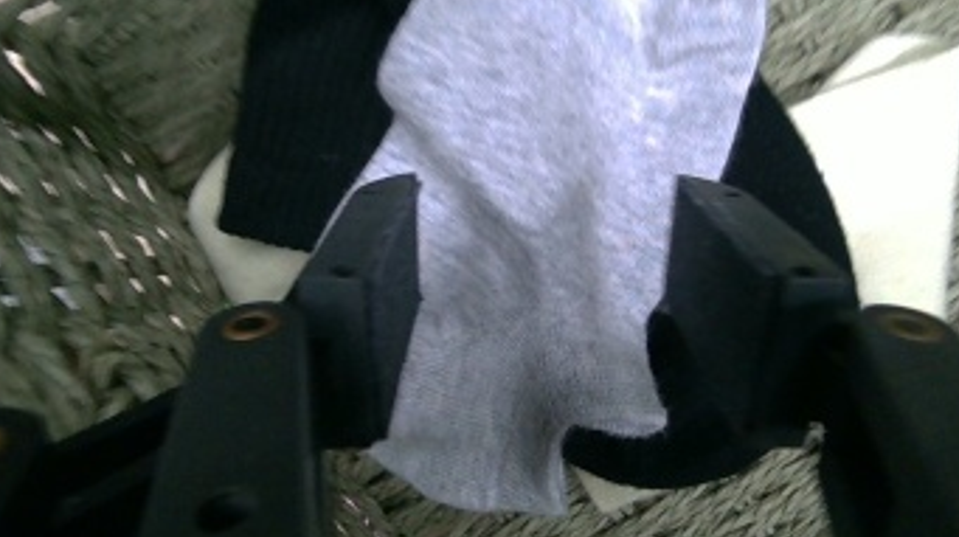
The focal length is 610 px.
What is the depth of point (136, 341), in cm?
10.8
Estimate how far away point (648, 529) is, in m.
0.165
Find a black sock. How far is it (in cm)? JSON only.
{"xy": [302, 68], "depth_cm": 13.2}
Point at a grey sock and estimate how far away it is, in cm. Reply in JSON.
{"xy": [572, 99], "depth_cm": 11.5}
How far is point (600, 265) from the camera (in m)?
0.115
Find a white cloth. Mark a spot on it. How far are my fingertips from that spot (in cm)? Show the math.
Where the fingertips would meet: pixel (560, 236), depth ≈ 11.2 cm
White cloth: pixel (895, 153), depth ≈ 14.0 cm
Forward = object depth - fingertip depth = 14.0 - 11.2 = 2.8 cm
Right of the fingertips ≈ 8.0 cm
Down from the fingertips ≈ -1.9 cm
Distance = √(forward² + right² + down²) = √(2.8² + 8.0² + (-1.9)²) = 8.7 cm
